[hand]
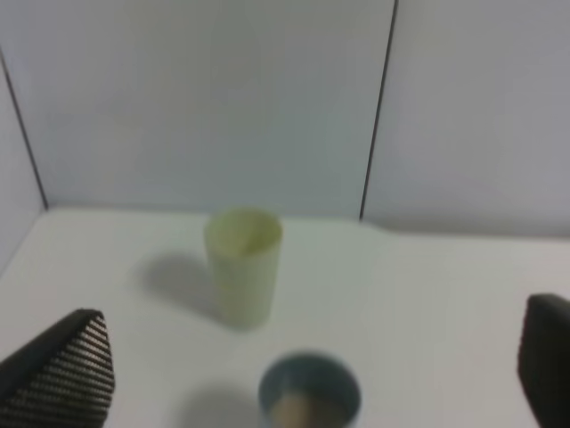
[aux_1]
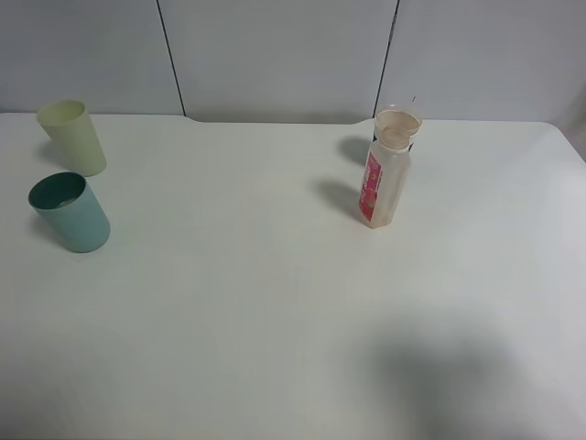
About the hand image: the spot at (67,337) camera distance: 4.1 in
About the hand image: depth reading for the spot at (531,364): 5.0 in
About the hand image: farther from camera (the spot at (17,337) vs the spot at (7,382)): the spot at (17,337)
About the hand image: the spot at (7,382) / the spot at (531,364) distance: 4.3 in
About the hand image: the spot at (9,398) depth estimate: 3.4 in
